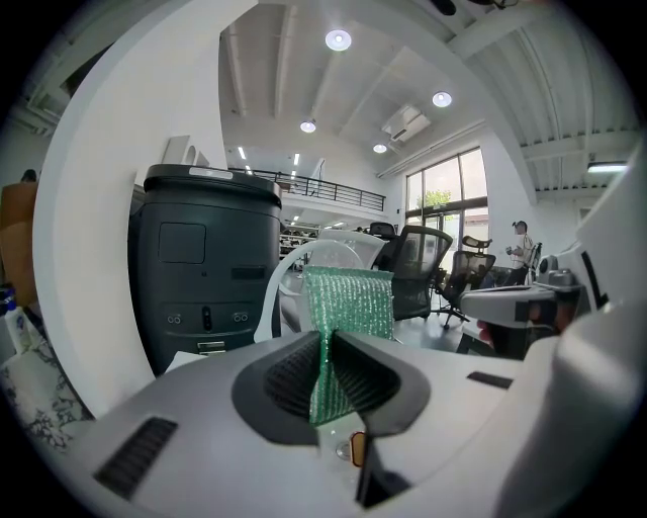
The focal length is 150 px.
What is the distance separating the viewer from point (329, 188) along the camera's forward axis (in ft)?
17.688

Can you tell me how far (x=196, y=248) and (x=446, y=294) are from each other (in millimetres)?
2237

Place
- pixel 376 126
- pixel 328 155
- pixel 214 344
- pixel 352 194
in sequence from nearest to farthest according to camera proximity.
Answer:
pixel 214 344 → pixel 376 126 → pixel 328 155 → pixel 352 194

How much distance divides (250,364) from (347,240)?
62.6 cm

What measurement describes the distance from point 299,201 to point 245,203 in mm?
4837

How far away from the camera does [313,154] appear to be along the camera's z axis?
4771mm

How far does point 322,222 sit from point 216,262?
19.157 feet

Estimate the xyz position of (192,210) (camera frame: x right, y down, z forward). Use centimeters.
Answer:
(-39.3, -14.3, 36.6)

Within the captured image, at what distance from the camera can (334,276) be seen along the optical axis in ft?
0.409

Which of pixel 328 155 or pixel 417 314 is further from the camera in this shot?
pixel 328 155

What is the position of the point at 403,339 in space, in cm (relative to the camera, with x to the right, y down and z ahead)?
(81.6, 82.1, 132.9)

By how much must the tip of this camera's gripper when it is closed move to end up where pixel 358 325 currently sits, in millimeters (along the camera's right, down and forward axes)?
(21, 3, 10)

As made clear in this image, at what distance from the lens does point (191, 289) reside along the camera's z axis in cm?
38.4

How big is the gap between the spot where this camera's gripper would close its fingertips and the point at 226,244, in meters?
0.459

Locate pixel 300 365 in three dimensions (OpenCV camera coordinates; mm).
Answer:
(-14, 66, 82)

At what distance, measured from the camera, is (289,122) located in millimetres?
3912

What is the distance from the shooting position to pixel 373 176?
223.45 inches

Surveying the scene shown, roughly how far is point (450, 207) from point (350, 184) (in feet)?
11.786

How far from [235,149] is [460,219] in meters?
7.213

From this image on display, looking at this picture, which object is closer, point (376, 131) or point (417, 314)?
point (417, 314)

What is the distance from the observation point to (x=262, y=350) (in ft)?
0.238

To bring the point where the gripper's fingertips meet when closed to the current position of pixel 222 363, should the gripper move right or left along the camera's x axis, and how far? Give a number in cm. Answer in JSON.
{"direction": "left", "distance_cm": 5.5}

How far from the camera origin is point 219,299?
0.435 m

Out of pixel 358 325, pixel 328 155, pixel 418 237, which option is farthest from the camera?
pixel 328 155

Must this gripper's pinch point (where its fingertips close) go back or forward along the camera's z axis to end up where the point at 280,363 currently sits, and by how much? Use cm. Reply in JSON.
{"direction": "back", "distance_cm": 4.4}

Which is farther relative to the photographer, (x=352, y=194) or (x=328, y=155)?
(x=352, y=194)

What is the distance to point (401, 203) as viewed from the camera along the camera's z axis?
5479 millimetres
